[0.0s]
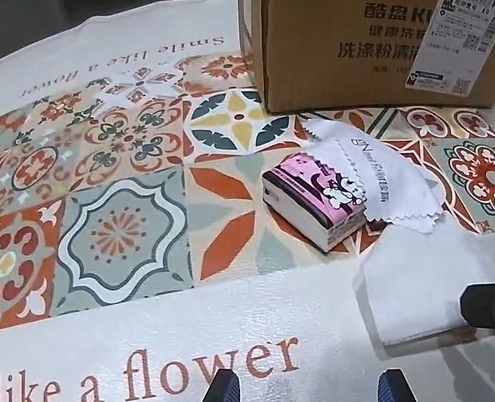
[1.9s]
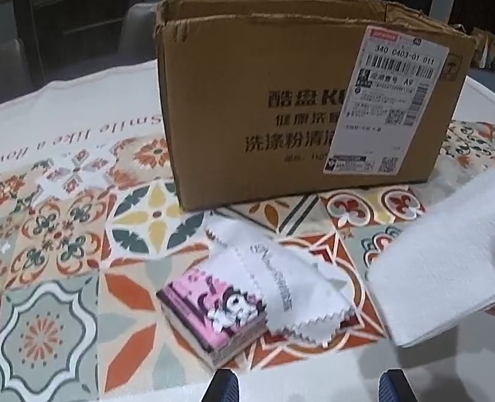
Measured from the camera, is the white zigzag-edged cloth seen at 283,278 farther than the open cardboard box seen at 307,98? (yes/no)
No
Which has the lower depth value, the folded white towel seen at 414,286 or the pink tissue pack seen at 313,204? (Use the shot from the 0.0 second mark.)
That would be the folded white towel.
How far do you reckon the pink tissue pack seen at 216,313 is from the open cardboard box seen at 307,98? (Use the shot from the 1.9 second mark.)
It comes to 15.5 cm.
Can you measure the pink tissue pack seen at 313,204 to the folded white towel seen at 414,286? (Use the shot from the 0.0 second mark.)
roughly 6.6 cm
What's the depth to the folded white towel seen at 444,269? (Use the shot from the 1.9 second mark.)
Looks like 12.2 cm.
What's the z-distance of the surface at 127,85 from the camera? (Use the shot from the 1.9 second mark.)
Its depth is about 54.0 cm.
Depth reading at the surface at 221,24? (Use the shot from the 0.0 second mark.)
I'd estimate 46.3 cm.
